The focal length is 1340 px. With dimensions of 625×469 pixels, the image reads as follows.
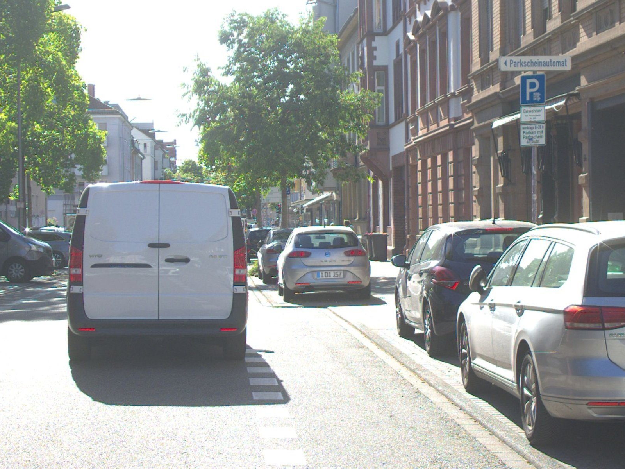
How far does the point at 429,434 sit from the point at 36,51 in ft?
110

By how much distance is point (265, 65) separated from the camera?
39.1m

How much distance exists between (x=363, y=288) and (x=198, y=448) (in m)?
17.6

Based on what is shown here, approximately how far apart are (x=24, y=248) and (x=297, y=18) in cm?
1149

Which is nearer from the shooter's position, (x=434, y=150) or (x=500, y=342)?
(x=500, y=342)

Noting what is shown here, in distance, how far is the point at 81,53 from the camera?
45078 millimetres

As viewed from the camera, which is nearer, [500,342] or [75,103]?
[500,342]

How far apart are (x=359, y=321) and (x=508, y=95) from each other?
12.0 metres

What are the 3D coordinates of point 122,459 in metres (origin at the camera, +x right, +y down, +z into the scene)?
(-1.20, 1.41, 8.43)

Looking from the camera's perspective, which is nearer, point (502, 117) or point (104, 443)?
point (104, 443)

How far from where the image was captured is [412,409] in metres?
10.9

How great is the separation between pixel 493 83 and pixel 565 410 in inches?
1011

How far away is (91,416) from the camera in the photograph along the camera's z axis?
1018 cm

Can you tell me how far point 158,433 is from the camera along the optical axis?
942 cm

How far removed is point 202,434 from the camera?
31.5 feet

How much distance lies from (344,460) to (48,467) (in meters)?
1.85

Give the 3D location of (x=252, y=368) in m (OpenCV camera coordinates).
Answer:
(-0.60, 1.34, 13.41)

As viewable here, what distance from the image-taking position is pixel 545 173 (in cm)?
3051

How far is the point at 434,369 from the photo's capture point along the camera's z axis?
44.6 feet

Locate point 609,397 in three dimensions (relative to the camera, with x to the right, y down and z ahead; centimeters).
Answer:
(177, 97, 803)

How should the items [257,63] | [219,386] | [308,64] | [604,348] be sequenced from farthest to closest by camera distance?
[257,63] → [308,64] → [219,386] → [604,348]

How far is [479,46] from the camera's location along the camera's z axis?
36335mm

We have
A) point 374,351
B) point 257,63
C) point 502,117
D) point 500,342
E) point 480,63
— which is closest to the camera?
point 500,342
